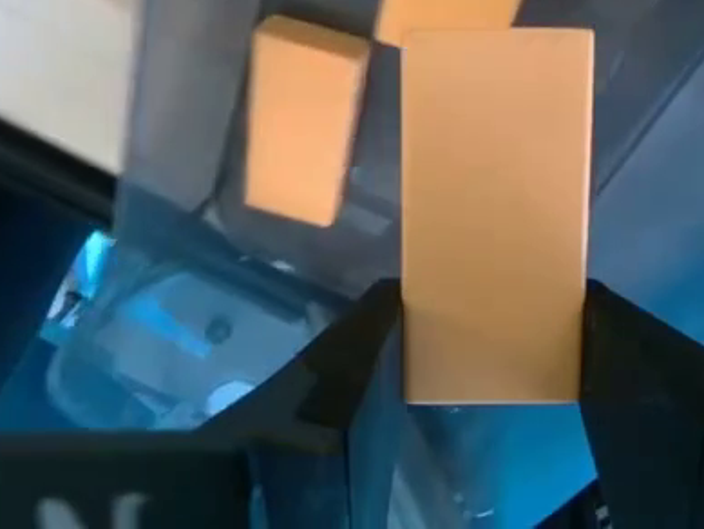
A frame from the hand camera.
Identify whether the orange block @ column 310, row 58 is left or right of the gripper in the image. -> left
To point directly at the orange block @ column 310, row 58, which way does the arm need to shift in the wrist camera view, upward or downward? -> up
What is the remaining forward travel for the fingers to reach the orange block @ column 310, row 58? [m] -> 0.079 metres
